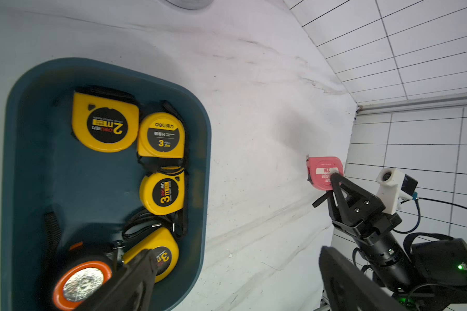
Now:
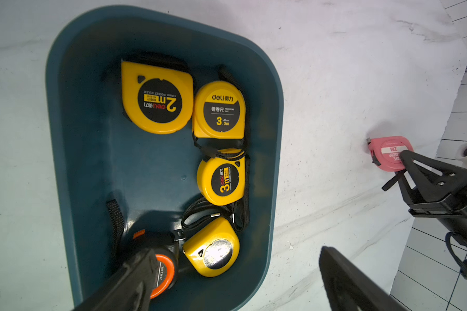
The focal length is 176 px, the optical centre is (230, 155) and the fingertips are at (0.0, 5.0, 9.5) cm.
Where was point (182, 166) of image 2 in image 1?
[126, 180]
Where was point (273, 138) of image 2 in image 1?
[204, 158]
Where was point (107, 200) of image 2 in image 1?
[44, 212]
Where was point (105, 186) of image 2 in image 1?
[43, 199]
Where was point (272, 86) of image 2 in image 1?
[203, 120]
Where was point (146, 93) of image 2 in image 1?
[95, 119]
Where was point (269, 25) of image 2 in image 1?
[206, 73]
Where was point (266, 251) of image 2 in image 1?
[199, 256]
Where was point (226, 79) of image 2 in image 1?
[168, 111]
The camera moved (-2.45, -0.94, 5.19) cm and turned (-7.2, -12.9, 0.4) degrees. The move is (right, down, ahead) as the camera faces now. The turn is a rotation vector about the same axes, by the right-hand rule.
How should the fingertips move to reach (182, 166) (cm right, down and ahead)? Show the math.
In image 1: (126, 180)
Lens distortion: small
Without the rotation = (126, 180) rotated by (7.2, 12.9, -0.4) degrees = (175, 157)
Shift in y = 157 − 166 = -9 px, too small to triangulate
Estimated depth ≈ 19.7 cm
Right of the camera = (x − centre x) × depth / focal length = (182 − 230) × 19.7 / 176 = -5.4 cm
Down from the camera = (y − centre y) × depth / focal length = (166 − 155) × 19.7 / 176 = 1.2 cm
Offset = (right, down, depth) − fingertips = (-5.4, 1.2, 19.7) − (0.0, 5.0, 9.5) = (-5.4, -3.8, 10.2) cm
Would closing now pinch that exact spot? no
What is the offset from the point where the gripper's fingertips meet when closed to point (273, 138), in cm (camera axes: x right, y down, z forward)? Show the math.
In image 1: (204, 158)
Lens distortion: small
Without the rotation = (204, 158) rotated by (7.2, 12.9, -0.4) degrees = (244, 136)
Shift in x = 244 − 273 = -29 px
Pixels from centre = 244 − 230 = 14 px
Depth = (focal length × move right − pixels from centre × move ahead) / shift = (176 × (-2.45) − 14 × 5.19) / (-29) = (-431.2 − 72.66) / (-29) = -503.86 / (-29) = 17.4 cm
Right of the camera ≈ 4.2 cm
Down from the camera ≈ -1.5 cm
Offset = (right, down, depth) − fingertips = (4.2, -1.5, 17.4) − (0.0, 5.0, 9.5) = (4.2, -6.5, 7.9) cm
Would closing now pinch that exact spot? no
